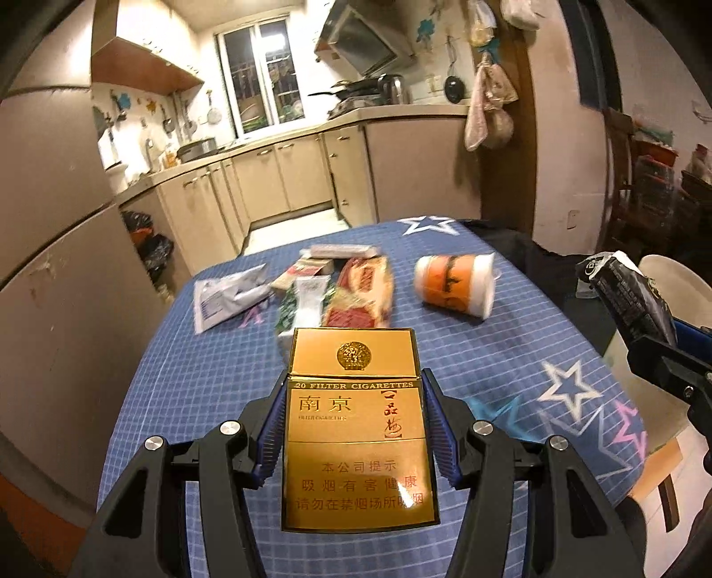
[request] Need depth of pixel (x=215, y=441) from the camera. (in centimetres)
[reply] Around 7cm.
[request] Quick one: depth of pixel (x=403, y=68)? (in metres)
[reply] About 1.25m from the camera.
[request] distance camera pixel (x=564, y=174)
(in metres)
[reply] Close to 0.79m.
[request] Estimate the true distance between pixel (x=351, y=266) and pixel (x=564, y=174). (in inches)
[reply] ~42in
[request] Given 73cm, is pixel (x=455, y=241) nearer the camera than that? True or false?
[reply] true
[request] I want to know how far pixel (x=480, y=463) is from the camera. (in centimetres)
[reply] I'd estimate 6cm.
